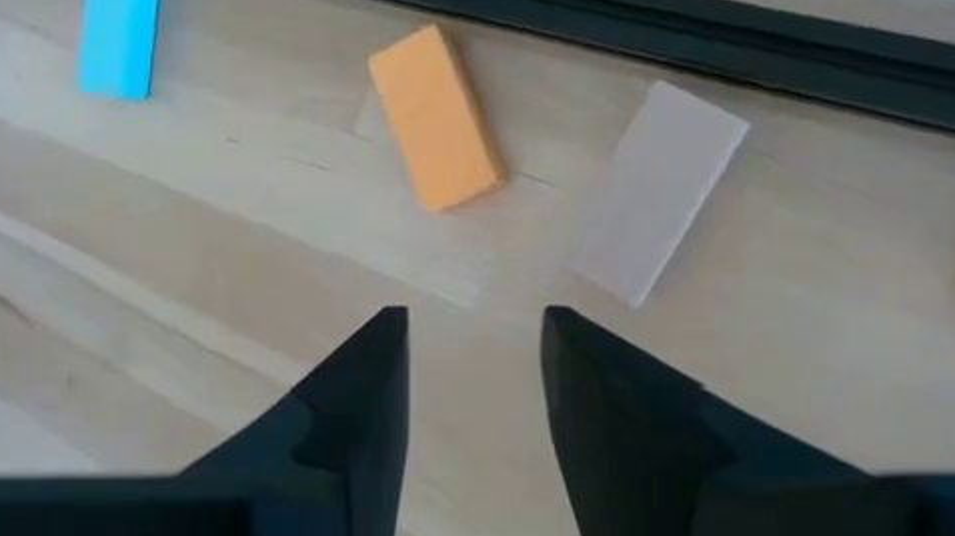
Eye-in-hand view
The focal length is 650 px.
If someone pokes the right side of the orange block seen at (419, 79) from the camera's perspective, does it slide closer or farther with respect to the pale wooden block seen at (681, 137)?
Farther.
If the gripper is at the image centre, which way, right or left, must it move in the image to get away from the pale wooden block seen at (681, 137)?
Left.
